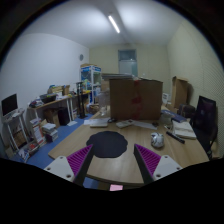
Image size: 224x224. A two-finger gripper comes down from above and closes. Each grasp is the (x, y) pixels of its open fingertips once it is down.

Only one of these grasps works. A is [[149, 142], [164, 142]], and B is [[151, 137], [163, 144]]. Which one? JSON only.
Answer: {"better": "A", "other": "too_narrow"}

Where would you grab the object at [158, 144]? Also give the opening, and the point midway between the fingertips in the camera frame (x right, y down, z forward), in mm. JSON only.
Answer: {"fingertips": [[149, 141], [164, 141]], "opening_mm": 83, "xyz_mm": [224, 146, 376]}

